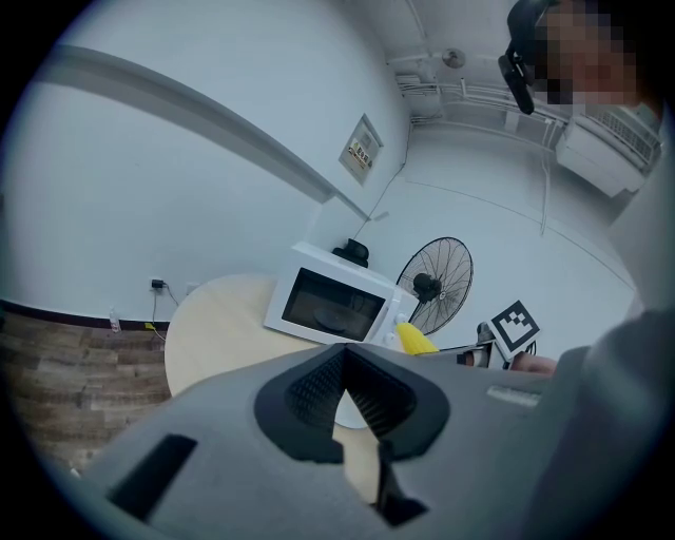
3D distance between the corn cob located at (415, 339) and pixel (471, 314) = 1410 mm
estimated 3D distance, pixel (246, 265) to pixel (243, 211) = 417 mm
depth at pixel (332, 222) = 1542 mm
